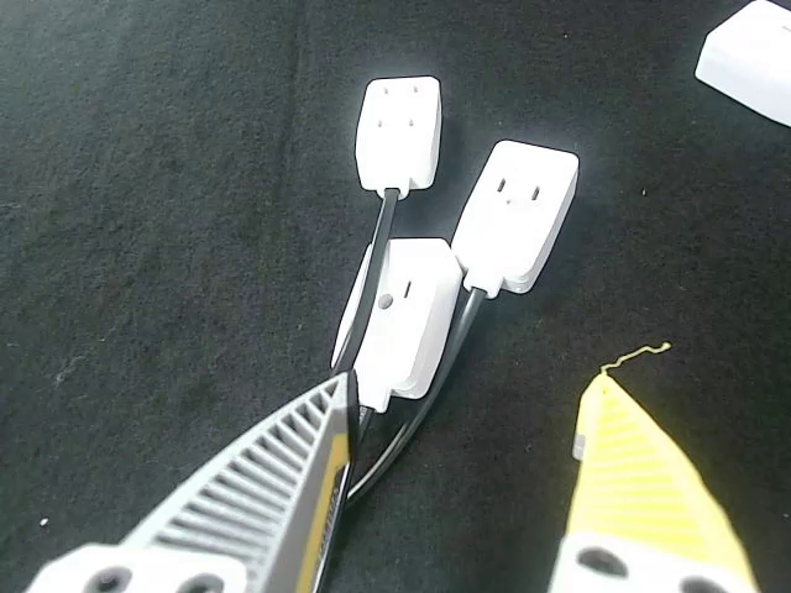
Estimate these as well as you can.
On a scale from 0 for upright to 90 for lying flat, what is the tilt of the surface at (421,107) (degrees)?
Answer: 84°
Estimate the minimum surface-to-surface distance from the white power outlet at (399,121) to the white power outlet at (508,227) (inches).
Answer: 0.7 in
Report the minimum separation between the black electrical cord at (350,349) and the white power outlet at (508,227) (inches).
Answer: 0.8 in
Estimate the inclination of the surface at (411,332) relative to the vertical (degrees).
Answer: 86°
